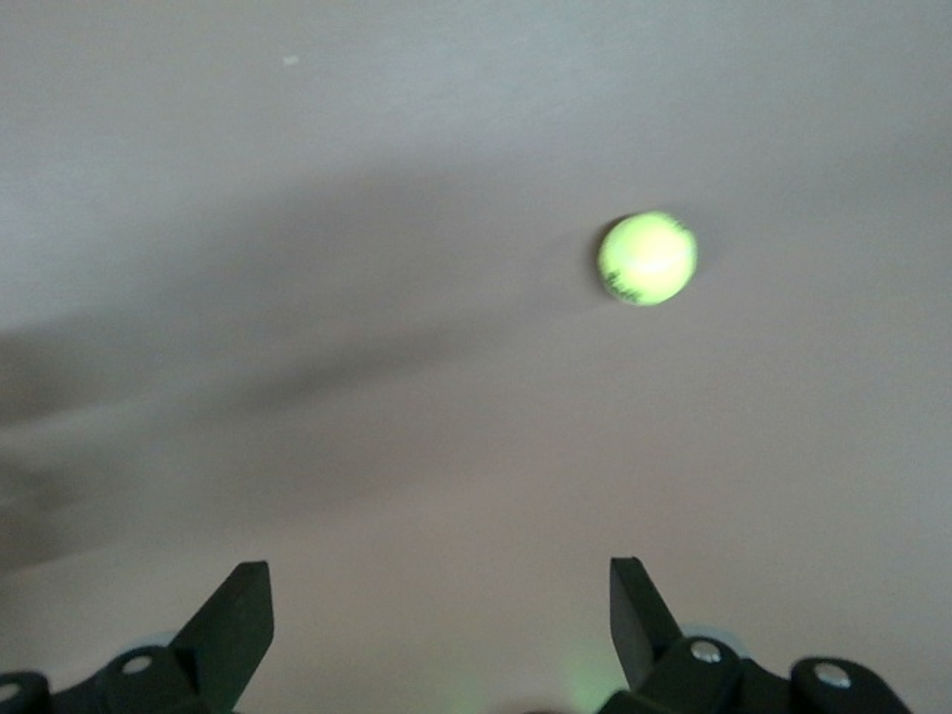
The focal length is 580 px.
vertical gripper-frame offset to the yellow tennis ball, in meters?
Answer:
up 0.107 meters
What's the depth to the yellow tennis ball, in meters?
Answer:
0.412 meters
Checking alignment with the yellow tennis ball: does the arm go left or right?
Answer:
right
